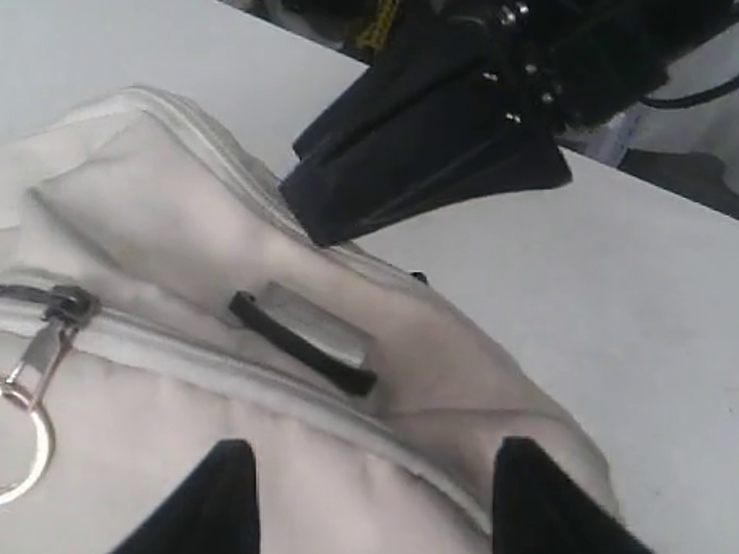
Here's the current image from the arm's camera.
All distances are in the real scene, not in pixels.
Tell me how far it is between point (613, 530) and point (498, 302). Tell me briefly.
Looks like 37.2 cm.
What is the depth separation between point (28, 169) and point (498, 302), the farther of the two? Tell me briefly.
Looks like 19.0 cm.
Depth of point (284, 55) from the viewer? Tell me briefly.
Close to 58.3 cm.
